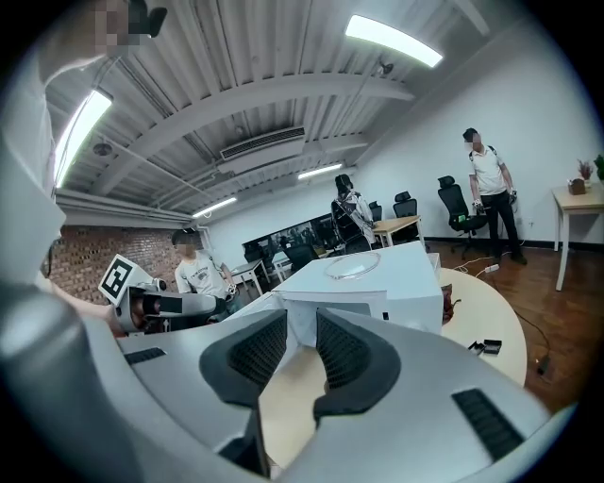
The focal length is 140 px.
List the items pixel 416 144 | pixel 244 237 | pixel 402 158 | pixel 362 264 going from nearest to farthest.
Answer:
pixel 362 264, pixel 416 144, pixel 402 158, pixel 244 237

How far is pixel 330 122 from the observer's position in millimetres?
2373

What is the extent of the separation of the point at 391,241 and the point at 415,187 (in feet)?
5.288

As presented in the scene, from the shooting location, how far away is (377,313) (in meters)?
0.267

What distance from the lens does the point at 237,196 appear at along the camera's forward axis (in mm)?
4136

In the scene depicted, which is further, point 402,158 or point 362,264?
point 402,158

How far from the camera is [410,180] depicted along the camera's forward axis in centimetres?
246.5

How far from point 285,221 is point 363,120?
11.612ft

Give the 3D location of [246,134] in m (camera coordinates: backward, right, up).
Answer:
(-2.039, -0.923, 1.816)

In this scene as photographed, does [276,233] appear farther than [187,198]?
Yes

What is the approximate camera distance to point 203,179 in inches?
93.60

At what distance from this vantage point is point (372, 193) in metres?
3.856

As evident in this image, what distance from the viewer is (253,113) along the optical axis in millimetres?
1643

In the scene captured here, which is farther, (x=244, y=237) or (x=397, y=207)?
(x=244, y=237)

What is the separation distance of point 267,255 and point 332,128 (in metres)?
3.997

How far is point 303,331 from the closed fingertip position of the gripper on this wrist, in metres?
0.475

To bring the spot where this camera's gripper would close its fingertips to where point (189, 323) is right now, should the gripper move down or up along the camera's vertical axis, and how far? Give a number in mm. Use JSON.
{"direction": "down", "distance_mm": 62}

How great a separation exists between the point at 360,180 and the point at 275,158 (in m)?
2.905

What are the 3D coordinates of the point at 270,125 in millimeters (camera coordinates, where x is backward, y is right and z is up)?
(-2046, -519, 1966)

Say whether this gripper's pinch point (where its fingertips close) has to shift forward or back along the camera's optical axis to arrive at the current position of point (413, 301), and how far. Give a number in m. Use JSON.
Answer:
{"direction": "forward", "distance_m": 0.082}

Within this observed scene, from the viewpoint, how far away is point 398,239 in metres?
2.415

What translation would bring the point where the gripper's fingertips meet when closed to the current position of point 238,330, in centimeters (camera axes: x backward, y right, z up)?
(4.7, -2.3, 0.9)

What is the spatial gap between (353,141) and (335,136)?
1.563 ft

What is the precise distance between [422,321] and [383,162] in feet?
12.863

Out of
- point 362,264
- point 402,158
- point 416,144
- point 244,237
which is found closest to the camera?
point 362,264

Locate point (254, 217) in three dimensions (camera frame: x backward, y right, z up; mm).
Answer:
(-4527, -1516, 742)

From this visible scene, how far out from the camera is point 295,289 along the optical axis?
41.0 cm
